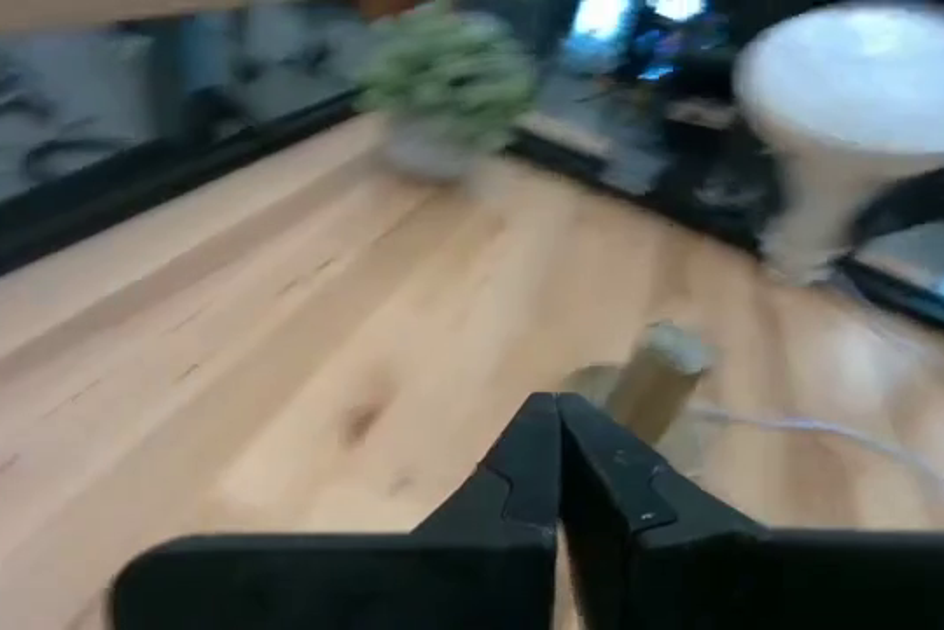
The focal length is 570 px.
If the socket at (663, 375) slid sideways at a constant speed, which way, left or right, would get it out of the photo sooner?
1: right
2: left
1: right
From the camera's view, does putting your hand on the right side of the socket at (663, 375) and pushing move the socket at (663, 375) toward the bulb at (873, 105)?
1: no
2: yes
1: no
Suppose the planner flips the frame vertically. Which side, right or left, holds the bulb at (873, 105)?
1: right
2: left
1: right
